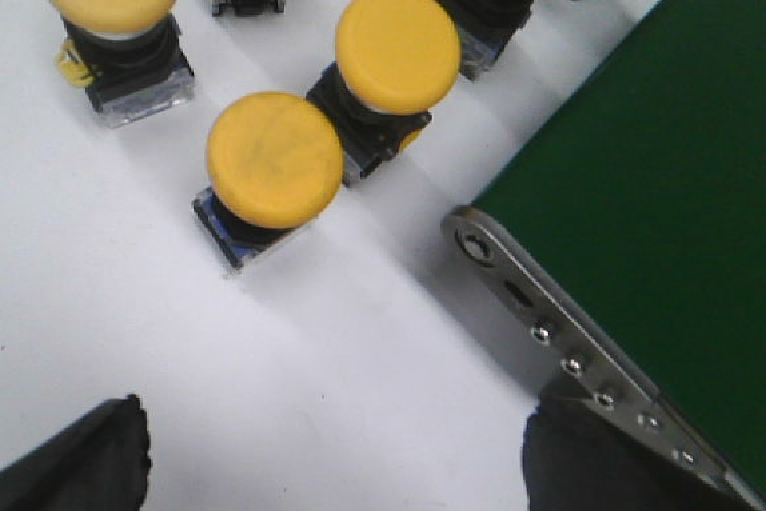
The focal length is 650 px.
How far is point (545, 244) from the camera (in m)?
0.196
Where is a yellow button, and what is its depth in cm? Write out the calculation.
Position in the image: (397, 46)
Edges: (336, 57), (459, 57)
Apparent size = 459 - 336 = 123 px
True size ≈ 3.7 cm
Depth = focal length · true size / apparent size = 650 · 3.7 / 123 = 19.6 cm
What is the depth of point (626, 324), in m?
0.199
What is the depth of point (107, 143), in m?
0.244
